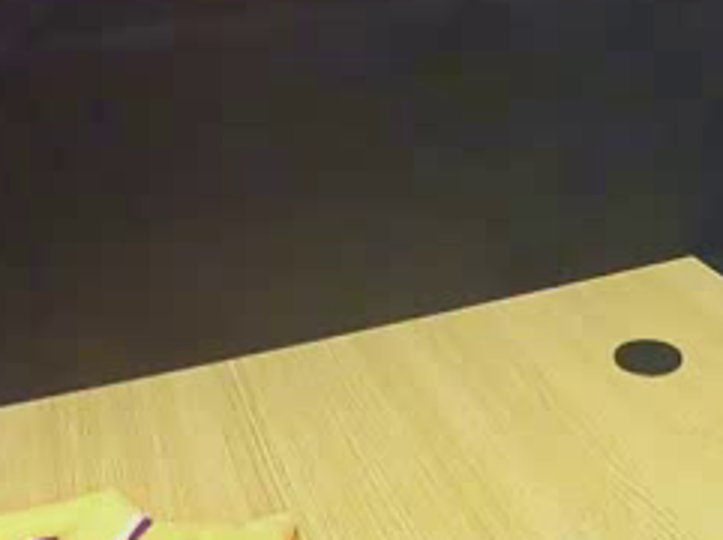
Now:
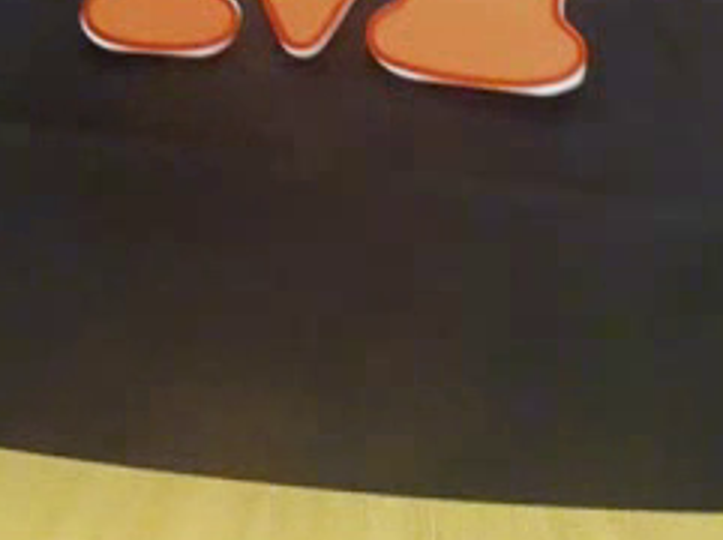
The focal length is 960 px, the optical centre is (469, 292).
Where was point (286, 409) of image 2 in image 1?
[52, 313]
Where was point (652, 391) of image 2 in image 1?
[414, 199]
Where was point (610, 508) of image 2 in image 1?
[407, 325]
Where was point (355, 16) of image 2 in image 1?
out of view
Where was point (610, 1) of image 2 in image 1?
out of view
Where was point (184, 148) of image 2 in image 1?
out of view
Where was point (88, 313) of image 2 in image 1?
out of view
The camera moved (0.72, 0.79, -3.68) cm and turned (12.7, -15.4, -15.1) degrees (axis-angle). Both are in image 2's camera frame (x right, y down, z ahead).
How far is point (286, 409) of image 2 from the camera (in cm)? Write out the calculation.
Same point in image 1: (52, 313)
Lens distortion: too large to triangulate
Depth by eye ≈ 73.2 cm
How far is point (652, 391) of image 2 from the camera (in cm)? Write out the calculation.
Same point in image 1: (414, 199)
Lens distortion: too large to triangulate
Depth by eye ≈ 72.5 cm
